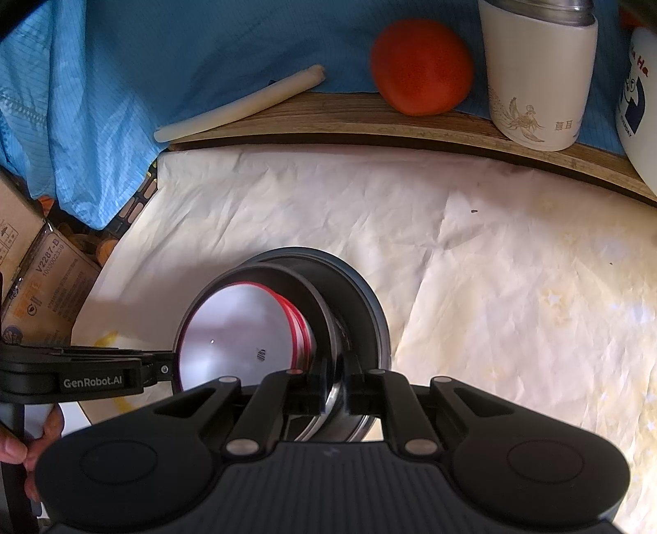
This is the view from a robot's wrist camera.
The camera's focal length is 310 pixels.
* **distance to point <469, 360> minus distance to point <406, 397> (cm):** 10
